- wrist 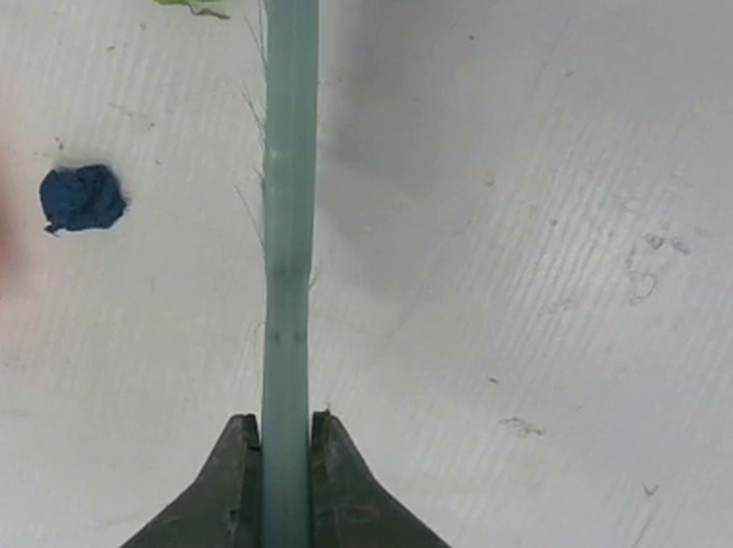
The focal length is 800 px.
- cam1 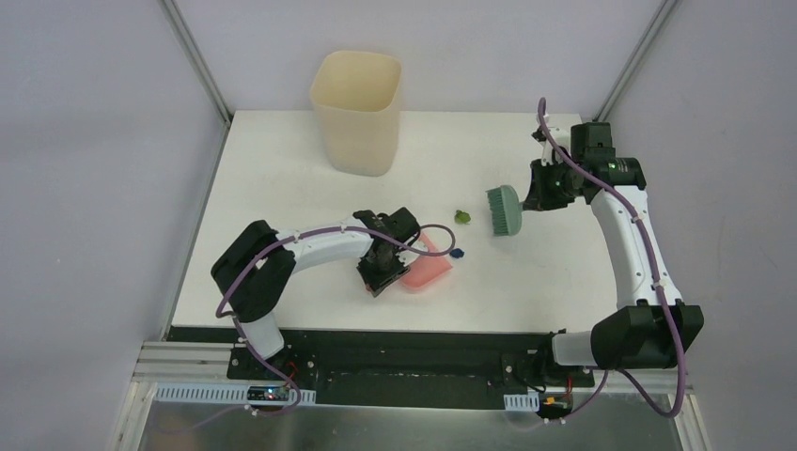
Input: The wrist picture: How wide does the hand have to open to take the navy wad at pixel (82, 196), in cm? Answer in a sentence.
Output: Edge to edge, the navy wad at pixel (82, 196) spans 3.6 centimetres.
